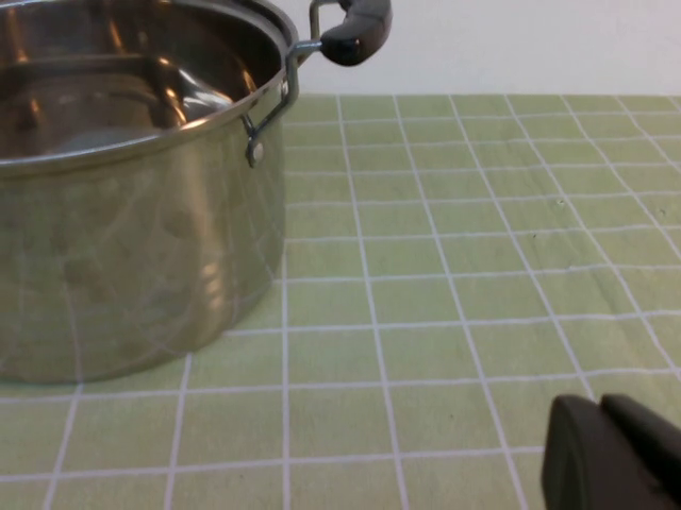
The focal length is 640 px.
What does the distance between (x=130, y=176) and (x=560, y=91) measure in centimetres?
48.0

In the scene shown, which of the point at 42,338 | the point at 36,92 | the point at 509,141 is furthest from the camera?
the point at 509,141

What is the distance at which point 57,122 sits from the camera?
0.40 m

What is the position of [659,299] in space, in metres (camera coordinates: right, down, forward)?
(0.196, 0.019, 0.399)

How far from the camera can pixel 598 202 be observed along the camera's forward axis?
1.566 feet

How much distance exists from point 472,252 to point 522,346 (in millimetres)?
84

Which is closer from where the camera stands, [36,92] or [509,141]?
[36,92]

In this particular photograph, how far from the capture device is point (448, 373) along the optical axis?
344 millimetres

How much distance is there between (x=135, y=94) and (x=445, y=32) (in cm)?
28.6

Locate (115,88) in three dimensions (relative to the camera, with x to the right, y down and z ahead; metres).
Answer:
(-0.140, -0.113, 0.408)

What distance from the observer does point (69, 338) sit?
29.8 centimetres

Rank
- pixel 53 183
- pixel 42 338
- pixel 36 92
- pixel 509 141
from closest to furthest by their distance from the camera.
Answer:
pixel 53 183
pixel 42 338
pixel 36 92
pixel 509 141

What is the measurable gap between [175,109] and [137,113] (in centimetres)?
2.4

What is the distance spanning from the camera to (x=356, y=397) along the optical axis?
12.90 inches

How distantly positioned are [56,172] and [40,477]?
0.14 meters

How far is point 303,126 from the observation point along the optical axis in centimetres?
53.9

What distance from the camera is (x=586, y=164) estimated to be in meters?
0.52

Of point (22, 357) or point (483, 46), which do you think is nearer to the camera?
point (22, 357)

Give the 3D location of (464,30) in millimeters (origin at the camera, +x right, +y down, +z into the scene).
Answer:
(109, -208, 565)

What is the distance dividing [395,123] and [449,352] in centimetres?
25.9

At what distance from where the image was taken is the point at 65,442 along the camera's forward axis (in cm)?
30.0

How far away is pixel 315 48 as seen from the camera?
264 mm

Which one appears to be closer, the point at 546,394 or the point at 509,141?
the point at 546,394
